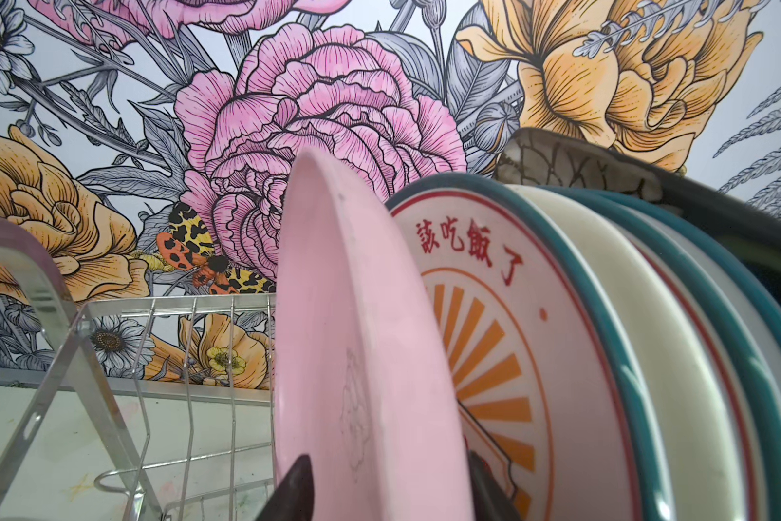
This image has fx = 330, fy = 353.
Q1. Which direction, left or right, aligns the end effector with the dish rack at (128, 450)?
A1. left

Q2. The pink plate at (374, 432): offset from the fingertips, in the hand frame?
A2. left by 0 centimeters; up by 4 centimeters; back by 2 centimeters

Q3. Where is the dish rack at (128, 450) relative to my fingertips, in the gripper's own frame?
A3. left by 20 centimeters; down by 13 centimeters; forward by 11 centimeters

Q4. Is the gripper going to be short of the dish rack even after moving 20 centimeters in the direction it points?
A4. no

